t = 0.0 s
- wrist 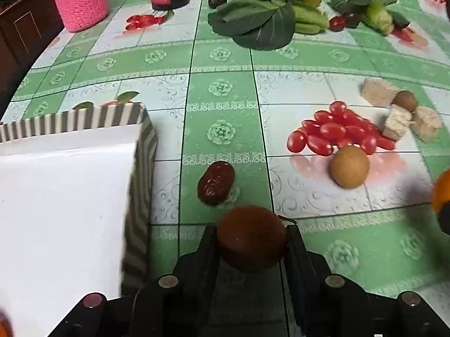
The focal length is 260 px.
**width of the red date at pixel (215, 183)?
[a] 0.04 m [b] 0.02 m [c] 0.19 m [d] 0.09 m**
b

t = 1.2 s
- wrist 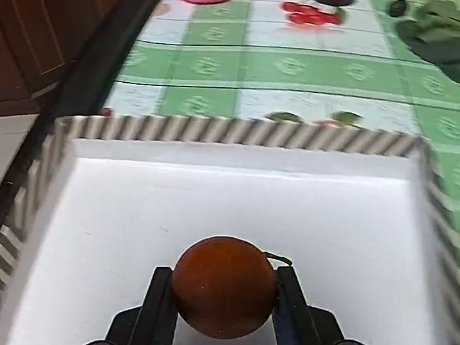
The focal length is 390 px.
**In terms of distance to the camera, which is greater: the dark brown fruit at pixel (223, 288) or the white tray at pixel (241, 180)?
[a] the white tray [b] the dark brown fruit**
a

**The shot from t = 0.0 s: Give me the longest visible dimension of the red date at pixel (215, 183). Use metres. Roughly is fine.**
0.03 m

